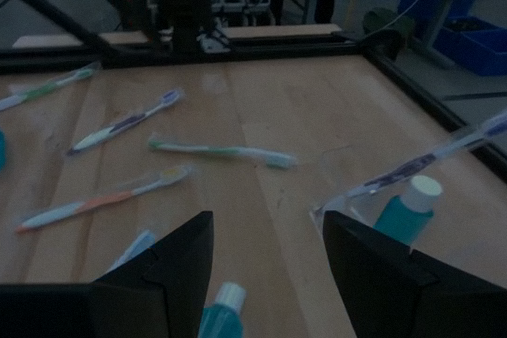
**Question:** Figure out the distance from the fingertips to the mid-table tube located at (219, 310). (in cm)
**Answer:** 15.5 cm

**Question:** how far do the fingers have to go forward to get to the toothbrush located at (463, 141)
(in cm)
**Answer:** 12.7 cm

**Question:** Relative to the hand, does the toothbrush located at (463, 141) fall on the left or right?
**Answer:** right

